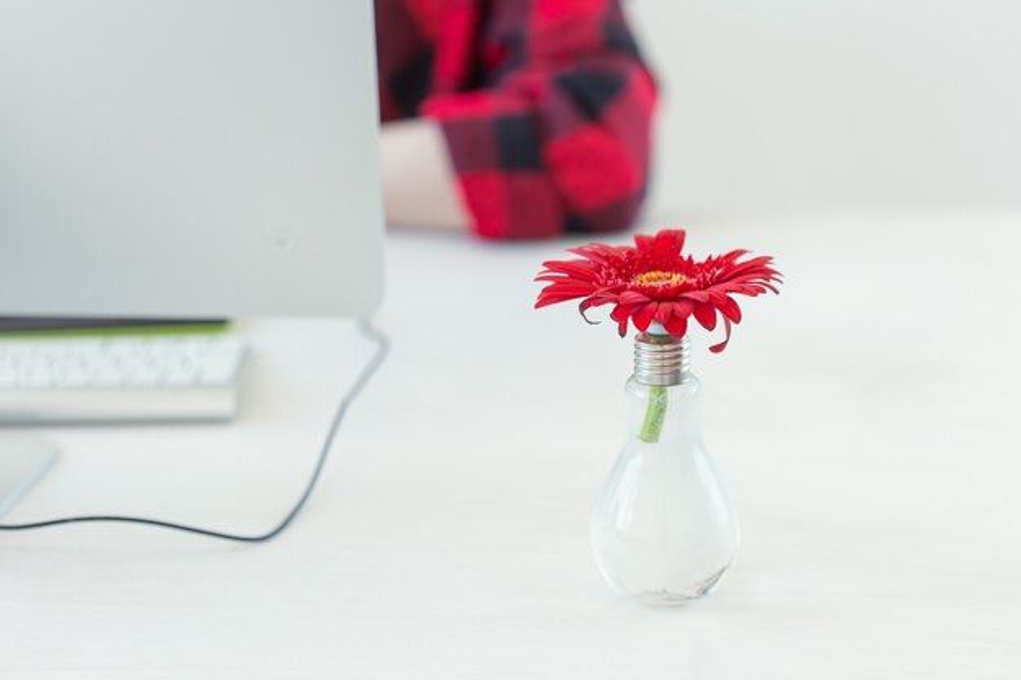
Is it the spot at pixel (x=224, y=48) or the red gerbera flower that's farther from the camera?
the spot at pixel (x=224, y=48)

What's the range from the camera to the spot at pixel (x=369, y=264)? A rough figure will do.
108 cm

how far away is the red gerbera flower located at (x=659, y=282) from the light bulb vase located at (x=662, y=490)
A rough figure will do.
9 cm

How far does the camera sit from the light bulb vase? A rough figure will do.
88 cm

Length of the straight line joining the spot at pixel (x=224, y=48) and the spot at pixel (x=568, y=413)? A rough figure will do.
29 cm

